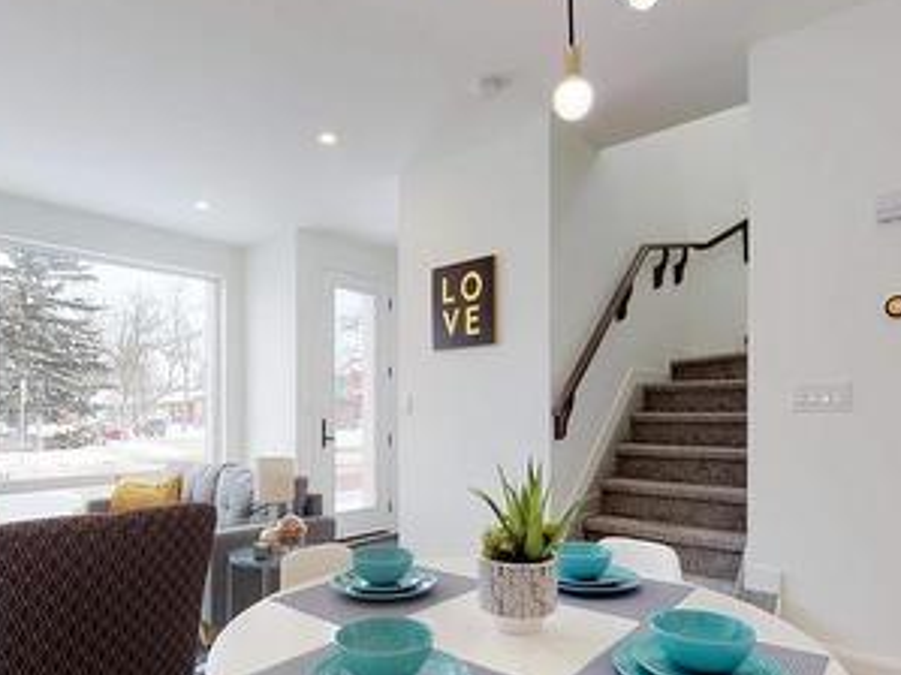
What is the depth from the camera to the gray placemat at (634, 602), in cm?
140.5
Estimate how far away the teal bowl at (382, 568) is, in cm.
144.8
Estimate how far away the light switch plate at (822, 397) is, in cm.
239.6
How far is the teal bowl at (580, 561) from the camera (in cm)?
150.1
